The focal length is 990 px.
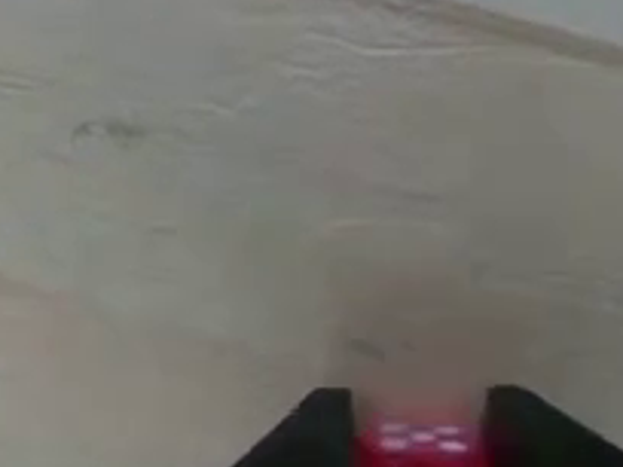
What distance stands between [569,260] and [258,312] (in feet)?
0.113

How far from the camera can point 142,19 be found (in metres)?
0.109

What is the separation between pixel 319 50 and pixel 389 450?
0.043 meters

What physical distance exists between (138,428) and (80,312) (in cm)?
1.5

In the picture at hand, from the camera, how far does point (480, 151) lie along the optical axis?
107mm

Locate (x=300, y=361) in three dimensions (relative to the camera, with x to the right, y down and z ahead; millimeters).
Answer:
(-1, 14, 110)

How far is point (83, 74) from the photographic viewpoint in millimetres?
110

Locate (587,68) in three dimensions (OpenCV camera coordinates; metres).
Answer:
(0.029, -0.017, 0.105)

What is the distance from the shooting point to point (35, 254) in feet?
0.369

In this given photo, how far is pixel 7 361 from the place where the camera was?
114mm

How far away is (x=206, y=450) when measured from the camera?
4.43 inches

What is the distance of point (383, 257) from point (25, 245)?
0.132 ft

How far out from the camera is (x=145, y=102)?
0.360 ft

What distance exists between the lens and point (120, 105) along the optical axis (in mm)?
110

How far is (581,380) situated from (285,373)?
0.032 meters

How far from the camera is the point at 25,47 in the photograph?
0.363 feet

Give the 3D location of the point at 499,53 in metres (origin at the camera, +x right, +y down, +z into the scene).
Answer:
(0.020, -0.019, 0.106)
